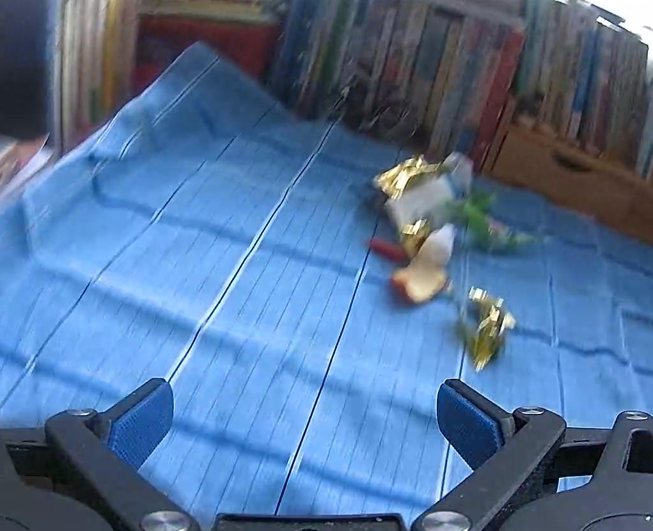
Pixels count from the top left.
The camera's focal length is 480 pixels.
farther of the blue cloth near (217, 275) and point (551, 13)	point (551, 13)
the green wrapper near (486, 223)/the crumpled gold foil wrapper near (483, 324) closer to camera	crumpled gold foil wrapper
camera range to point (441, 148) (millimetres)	752
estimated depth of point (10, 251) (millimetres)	359
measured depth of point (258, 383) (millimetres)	355
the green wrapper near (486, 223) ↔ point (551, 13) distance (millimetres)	382
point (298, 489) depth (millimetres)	293
